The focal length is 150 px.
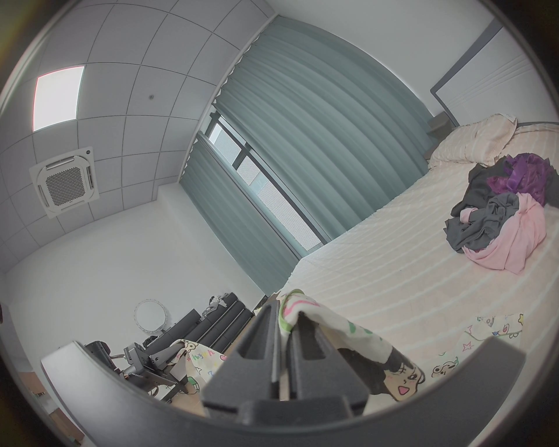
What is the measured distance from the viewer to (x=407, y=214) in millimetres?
692

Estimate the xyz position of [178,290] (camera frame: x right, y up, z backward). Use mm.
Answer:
(-1590, -1062, -2011)

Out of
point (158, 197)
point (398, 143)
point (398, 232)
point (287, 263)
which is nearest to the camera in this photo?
point (398, 232)

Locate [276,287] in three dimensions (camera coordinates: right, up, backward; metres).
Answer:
(-0.046, -1.092, -2.453)

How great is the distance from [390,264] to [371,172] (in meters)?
1.104

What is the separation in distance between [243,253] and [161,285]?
1452 millimetres

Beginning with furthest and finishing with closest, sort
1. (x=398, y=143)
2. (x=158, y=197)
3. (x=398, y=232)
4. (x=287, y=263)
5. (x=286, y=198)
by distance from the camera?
(x=158, y=197), (x=287, y=263), (x=286, y=198), (x=398, y=143), (x=398, y=232)

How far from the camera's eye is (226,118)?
177.1cm

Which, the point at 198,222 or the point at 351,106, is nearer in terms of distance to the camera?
the point at 351,106

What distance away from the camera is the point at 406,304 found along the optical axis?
324mm

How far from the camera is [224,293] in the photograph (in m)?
2.399

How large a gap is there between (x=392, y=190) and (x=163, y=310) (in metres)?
3.278

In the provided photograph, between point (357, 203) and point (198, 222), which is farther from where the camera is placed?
point (198, 222)

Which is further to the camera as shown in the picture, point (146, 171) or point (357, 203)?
point (146, 171)

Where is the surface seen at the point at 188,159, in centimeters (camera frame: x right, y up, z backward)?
(-167.3, 119.7, -240.7)

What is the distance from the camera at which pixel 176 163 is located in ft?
7.657

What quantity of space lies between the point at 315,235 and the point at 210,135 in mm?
2282

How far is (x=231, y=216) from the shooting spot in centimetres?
235.0

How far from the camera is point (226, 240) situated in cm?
261.2

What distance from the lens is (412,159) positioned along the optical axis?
1.064m

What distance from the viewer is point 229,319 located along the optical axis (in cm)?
199.8

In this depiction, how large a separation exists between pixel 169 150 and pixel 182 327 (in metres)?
2.633

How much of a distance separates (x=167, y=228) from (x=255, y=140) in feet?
7.275
